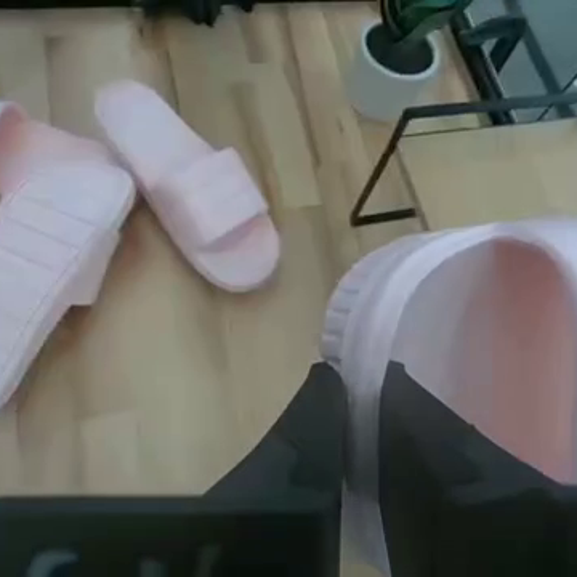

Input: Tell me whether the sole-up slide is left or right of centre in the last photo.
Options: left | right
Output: left
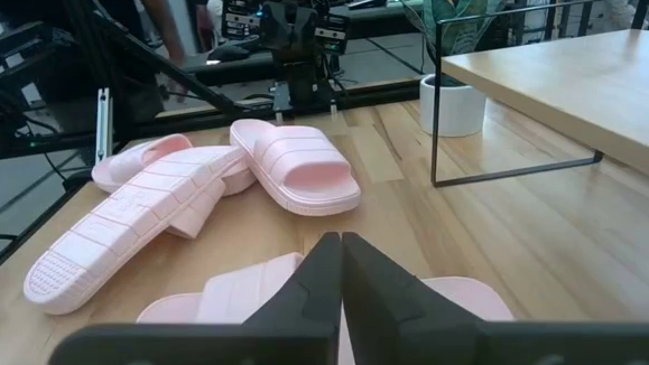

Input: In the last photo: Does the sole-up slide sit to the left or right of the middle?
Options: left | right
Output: left
